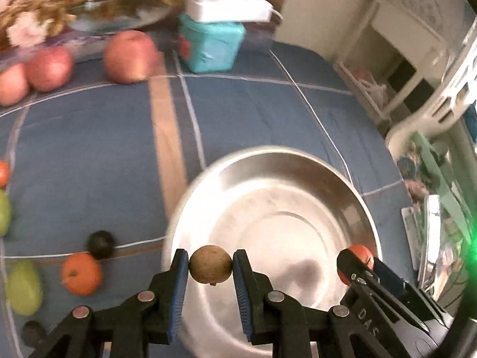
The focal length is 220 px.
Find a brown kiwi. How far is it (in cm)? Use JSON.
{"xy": [210, 264], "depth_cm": 11.4}
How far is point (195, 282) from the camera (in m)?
0.174
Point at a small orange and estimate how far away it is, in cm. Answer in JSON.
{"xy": [81, 272], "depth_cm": 14.2}
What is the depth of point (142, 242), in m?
0.185
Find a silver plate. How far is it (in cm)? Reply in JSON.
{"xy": [275, 203], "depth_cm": 22.3}
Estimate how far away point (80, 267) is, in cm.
14.3
